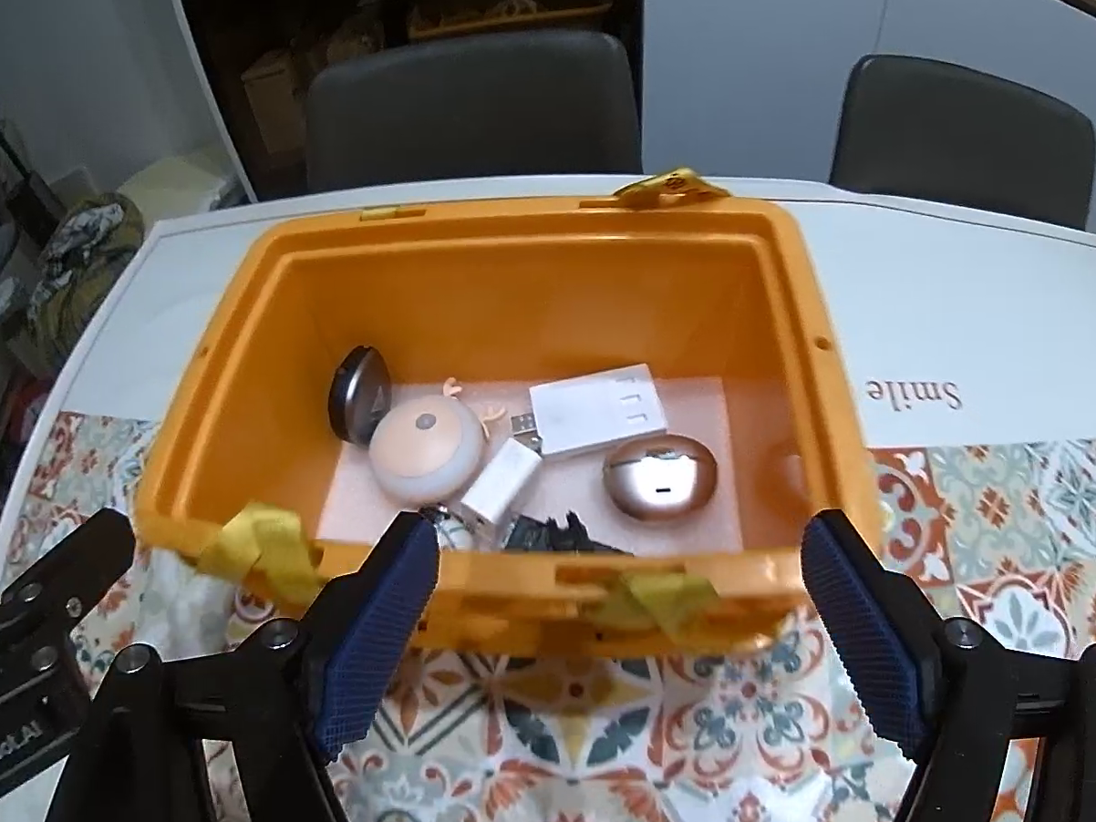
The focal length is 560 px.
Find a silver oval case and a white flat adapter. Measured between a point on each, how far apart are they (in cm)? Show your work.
Silver oval case: at (659, 474), depth ≈ 29.7 cm
White flat adapter: at (598, 419), depth ≈ 33.0 cm
Difference across the image ≈ 4.3 cm
Depth difference = 33.0 - 29.7 = 3.3 cm
Distance = √(difference across the image² + depth difference²) = √(4.3² + 3.3²) = 5.4 cm
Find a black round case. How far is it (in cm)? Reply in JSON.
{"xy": [358, 395], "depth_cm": 30.7}
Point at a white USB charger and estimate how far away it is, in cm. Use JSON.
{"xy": [502, 480], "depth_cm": 28.7}
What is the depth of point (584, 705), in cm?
25.9
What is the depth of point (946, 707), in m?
0.058
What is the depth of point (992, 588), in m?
0.284
